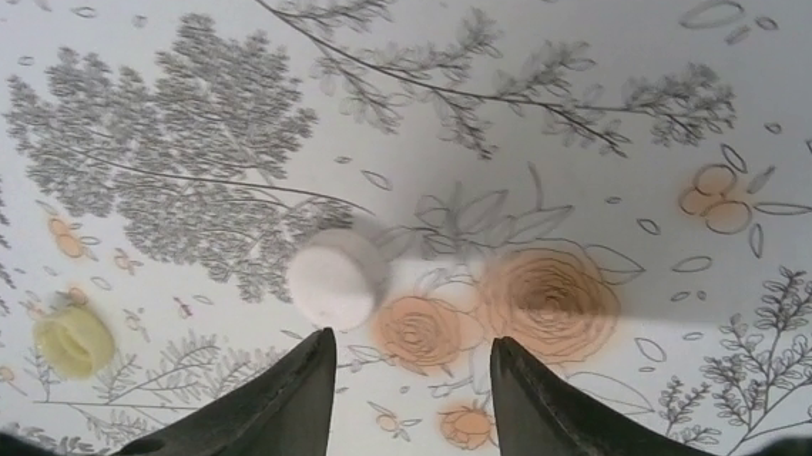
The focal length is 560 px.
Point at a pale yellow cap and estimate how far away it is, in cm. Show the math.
Position in the image: (74, 344)
Edges: (54, 311), (96, 373)
Span in pixels = sqrt((96 - 54)**2 + (373 - 311)**2) = 75 px
True span ~ 3.0 cm
Distance from the camera = focal length * true span / span in pixels = 560 * 3.0 / 75 = 22.4 cm
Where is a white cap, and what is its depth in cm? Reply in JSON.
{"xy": [334, 280], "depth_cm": 16.4}
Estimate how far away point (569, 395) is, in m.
0.100
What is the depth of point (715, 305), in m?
0.143
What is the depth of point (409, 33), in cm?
13.6
